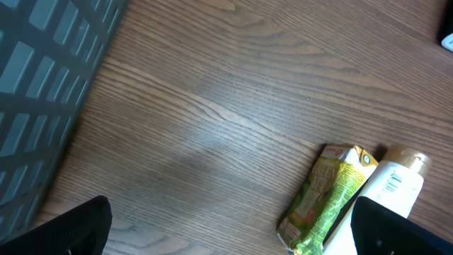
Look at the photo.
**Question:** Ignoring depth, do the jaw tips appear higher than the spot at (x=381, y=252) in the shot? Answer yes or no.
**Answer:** Yes.

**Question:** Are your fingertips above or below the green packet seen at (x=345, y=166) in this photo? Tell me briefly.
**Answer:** The fingertips appear below the green packet seen at (x=345, y=166) in the photo.

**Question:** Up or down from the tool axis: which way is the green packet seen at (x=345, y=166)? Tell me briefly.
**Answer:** Move down.

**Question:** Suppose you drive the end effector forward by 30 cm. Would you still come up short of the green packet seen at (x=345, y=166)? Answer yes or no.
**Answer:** No

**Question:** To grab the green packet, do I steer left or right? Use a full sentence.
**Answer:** For alignment with the green packet, the direction of travel is right.

